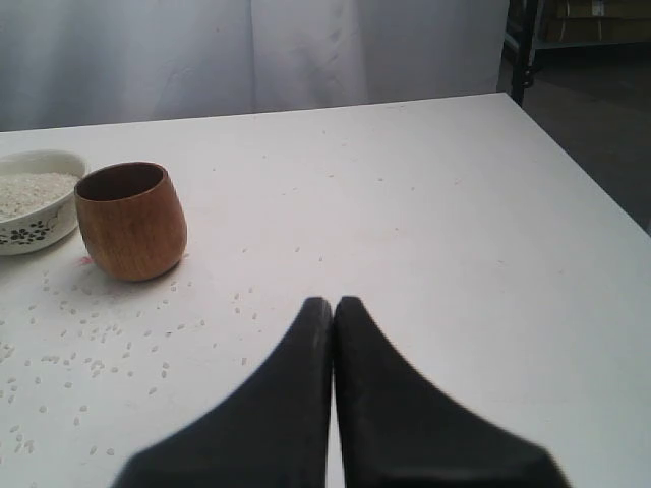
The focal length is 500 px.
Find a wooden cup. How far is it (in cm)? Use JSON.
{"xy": [130, 221], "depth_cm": 34.6}
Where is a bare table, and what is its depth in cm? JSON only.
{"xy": [458, 234], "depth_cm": 43.6}
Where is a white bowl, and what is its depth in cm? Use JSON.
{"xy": [36, 197], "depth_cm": 43.1}
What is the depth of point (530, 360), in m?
0.323
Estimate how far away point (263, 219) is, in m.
0.468
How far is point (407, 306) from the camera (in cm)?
36.6
